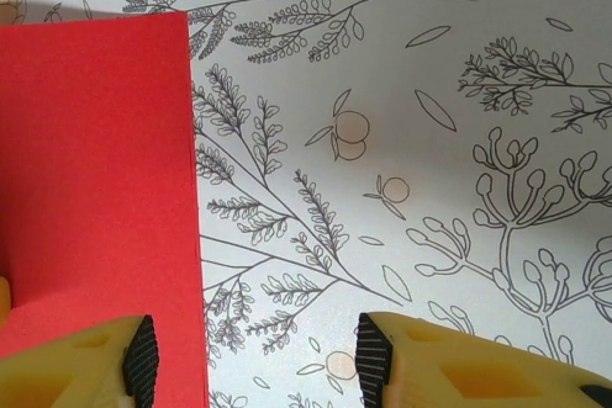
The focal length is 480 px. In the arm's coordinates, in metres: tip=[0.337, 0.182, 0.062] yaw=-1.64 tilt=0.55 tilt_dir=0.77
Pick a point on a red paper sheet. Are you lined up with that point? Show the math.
Red paper sheet: at (77, 112)
Spot straight below the gripper: (327, 263)
Error right in the image: about -0.083 m
Error up in the image: about 0.044 m
Image right, in the arm's axes = (cos(yaw), sin(yaw)) = (cos(-1.64), sin(-1.64)) = (-0.069, -0.998)
Image up, in the arm's axes = (-sin(yaw), cos(yaw)) = (0.998, -0.069)
Move = error right * image right + error up * image up = -0.083 * (-0.069, -0.998) + 0.044 * (0.998, -0.069) = (0.050, 0.080) m
Goal = tip + move = (0.337, 0.182) + (0.050, 0.080) = (0.387, 0.262) m
Distance to move = sqrt(0.050^2 + 0.080^2) = 0.094 m
Lined up (within 0.02 m)? 0.094 >= 0.02, so no
